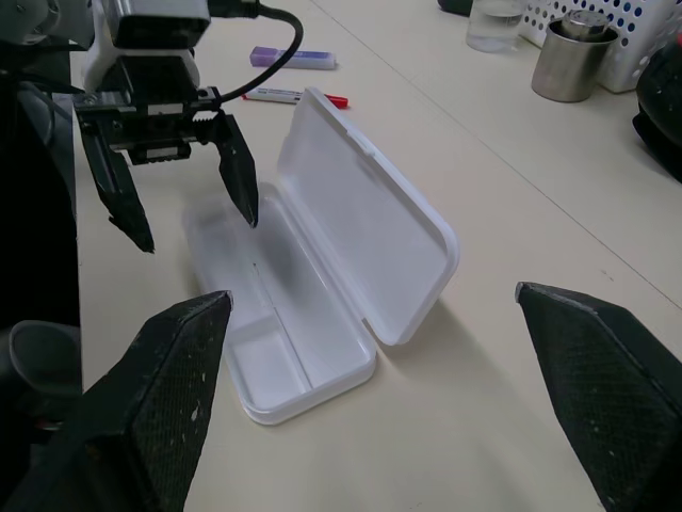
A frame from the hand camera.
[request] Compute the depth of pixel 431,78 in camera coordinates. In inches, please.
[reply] 20.8 in
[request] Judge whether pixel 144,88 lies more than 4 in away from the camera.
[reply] Yes
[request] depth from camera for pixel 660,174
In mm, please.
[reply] 409 mm
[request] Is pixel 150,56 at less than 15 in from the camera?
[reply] Yes
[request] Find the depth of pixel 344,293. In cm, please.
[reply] 30.1 cm
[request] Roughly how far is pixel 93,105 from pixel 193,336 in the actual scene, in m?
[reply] 0.202 m
